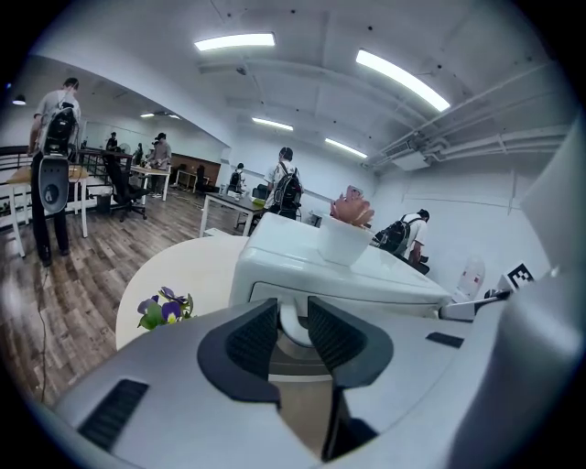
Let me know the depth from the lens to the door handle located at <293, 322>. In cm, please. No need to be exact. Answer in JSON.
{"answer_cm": 10}
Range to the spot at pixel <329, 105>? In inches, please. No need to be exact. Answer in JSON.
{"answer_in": 102}
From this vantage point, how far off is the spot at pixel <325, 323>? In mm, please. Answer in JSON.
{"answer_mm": 76}
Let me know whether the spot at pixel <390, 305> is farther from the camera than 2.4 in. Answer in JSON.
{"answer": true}
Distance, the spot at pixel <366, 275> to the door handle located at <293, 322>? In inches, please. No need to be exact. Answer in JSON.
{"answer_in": 4}
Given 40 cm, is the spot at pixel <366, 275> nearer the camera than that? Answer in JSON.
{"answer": true}
